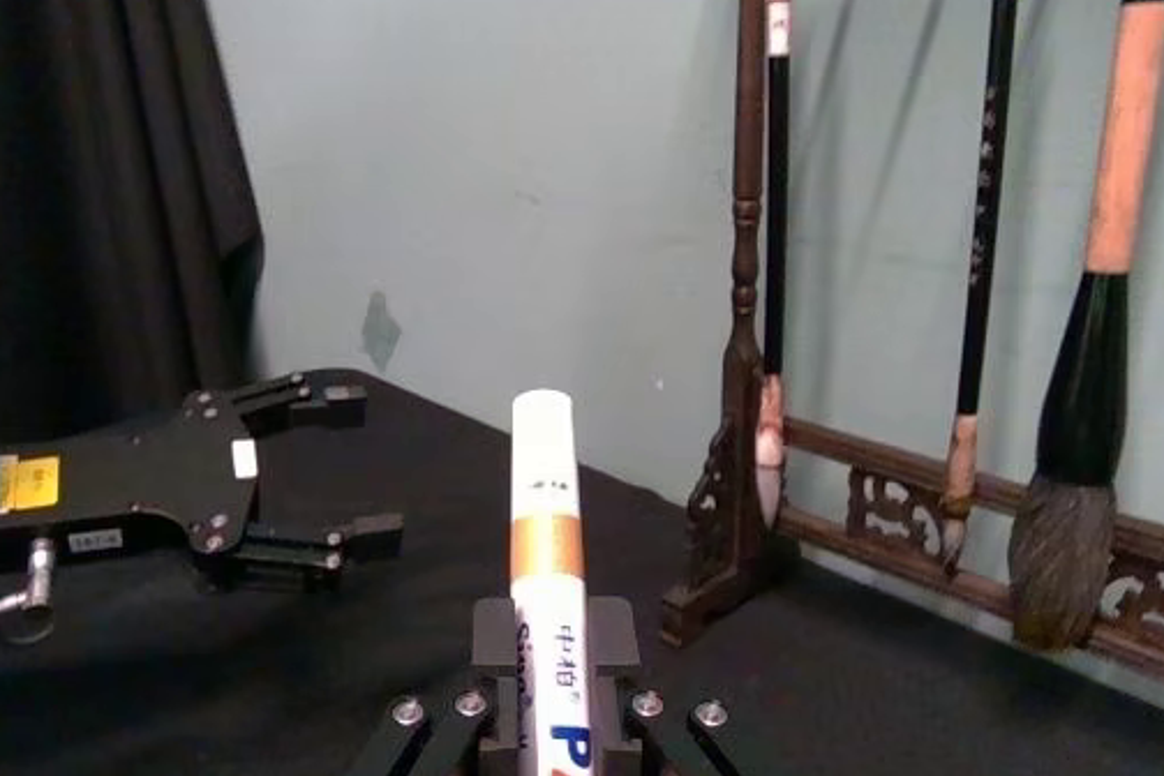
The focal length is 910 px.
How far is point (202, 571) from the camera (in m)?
0.33
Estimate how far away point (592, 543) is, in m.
0.53
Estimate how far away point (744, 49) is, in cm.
37.5
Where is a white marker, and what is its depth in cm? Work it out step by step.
Location: (548, 576)
Endpoints: (514, 601), (585, 598)
Apparent size = √((585 - 514)² + (601 - 598)²) = 71 px
Physical size ≈ 1.3 cm
Depth = focal length × physical size / apparent size = 910 × 1.3 / 71 = 16.7 cm
